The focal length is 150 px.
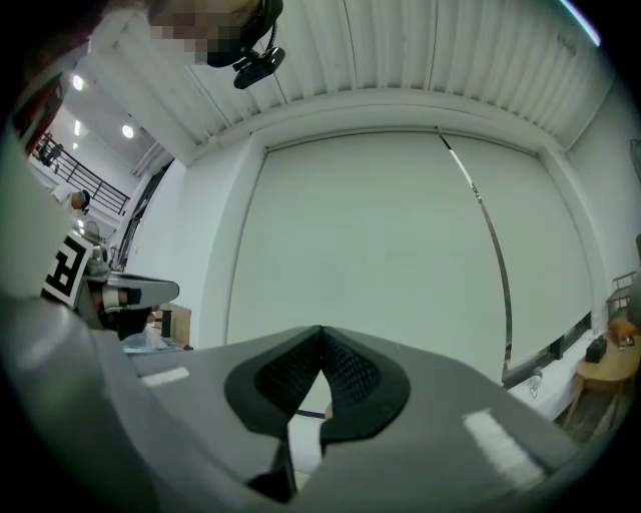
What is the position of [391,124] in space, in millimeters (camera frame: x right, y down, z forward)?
(613, -1141, 1035)

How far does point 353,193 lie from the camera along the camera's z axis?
90.9cm

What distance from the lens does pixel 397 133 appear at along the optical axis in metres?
1.020

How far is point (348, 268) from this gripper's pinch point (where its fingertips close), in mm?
679

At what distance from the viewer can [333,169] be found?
1.016m

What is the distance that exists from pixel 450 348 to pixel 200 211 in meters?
1.810

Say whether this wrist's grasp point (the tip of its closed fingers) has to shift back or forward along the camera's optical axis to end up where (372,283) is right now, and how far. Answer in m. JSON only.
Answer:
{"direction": "forward", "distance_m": 0.612}

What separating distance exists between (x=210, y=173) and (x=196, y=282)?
1.070 metres

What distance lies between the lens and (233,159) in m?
1.123

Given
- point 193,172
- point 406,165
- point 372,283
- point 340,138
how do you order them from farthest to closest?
point 193,172 → point 340,138 → point 406,165 → point 372,283

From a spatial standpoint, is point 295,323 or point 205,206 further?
point 205,206

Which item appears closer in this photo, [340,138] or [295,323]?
[295,323]

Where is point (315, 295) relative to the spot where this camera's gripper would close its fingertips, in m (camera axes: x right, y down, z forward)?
(-0.025, 0.166, 0.657)

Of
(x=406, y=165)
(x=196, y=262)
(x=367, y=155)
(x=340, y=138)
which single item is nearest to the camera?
(x=196, y=262)

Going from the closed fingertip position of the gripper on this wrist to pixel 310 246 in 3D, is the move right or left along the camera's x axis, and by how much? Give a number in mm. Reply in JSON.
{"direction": "left", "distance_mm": 57}

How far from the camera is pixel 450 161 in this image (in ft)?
2.718

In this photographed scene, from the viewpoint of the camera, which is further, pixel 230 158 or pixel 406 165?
pixel 230 158

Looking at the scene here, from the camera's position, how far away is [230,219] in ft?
3.082

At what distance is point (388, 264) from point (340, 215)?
1.274ft

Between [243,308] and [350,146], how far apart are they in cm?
141.1

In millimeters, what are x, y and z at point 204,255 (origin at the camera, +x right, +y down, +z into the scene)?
(-716, 20, 786)

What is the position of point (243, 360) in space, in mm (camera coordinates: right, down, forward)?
(-38, 52, 59)

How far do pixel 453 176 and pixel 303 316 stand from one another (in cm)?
132.2

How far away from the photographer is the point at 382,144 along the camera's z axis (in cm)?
100.6

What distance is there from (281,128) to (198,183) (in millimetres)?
965

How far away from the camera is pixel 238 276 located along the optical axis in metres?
0.913

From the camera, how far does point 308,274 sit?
0.808 metres
